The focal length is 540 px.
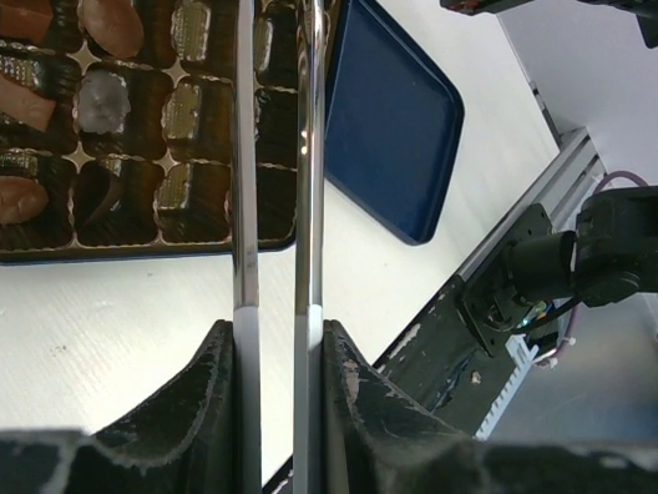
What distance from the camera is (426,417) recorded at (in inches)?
3.32

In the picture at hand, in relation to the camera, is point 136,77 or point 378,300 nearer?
point 136,77

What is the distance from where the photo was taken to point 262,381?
35.0 cm

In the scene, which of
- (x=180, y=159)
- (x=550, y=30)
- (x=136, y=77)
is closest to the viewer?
(x=136, y=77)

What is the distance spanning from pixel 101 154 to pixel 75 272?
7.7 cm

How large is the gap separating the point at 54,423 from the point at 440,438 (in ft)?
0.84

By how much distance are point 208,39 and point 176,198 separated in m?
0.09

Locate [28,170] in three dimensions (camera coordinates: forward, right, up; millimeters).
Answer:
(221, -129, 33)

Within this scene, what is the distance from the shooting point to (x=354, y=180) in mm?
440

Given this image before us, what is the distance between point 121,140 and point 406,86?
0.32 m

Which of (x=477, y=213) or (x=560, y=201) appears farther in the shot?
(x=560, y=201)

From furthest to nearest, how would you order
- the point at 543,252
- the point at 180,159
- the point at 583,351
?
1. the point at 583,351
2. the point at 543,252
3. the point at 180,159

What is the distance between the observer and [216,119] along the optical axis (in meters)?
0.29

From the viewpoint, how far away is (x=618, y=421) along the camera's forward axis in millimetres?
649

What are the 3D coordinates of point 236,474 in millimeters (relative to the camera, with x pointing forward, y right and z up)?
(108, -19, -47)

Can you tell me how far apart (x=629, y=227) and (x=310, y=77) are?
1.308ft

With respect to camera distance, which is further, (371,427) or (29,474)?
(371,427)

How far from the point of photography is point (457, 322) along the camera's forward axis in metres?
0.49

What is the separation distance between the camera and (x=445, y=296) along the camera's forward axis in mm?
490

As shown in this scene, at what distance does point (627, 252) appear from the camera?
0.44m

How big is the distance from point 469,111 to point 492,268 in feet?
0.55

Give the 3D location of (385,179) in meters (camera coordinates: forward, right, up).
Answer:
(0.467, 0.047, 0.058)

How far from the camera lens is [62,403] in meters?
0.27
